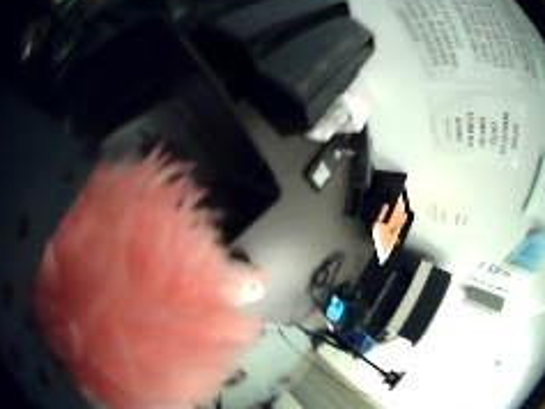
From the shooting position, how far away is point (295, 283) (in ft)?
1.686

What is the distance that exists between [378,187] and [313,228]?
0.308 m

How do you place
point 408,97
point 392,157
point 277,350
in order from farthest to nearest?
1. point 277,350
2. point 392,157
3. point 408,97

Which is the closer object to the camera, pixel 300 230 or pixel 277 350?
pixel 300 230

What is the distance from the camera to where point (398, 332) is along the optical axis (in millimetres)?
704

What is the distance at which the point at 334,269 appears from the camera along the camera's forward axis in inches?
23.99

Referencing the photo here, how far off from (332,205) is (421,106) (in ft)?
1.225

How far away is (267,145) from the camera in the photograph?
36.8 cm

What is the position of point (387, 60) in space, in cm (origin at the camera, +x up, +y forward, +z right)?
(31.7, 25.6, 25.4)

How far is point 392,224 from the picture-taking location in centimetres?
60.2

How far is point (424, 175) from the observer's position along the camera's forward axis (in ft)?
1.494

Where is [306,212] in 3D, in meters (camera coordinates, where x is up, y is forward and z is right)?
(-0.022, 0.469, 0.094)

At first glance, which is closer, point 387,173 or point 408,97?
point 408,97

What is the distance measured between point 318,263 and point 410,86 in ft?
1.859

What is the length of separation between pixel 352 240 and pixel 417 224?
0.428 m

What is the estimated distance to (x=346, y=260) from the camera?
0.640 m

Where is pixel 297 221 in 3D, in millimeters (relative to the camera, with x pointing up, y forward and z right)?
(-46, 460, 67)

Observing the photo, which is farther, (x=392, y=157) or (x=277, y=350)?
(x=277, y=350)

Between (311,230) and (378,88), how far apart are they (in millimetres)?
434

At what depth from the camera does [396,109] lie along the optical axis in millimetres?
351

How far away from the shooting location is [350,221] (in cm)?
59.2

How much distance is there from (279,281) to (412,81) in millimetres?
614

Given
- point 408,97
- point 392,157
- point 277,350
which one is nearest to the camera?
point 408,97
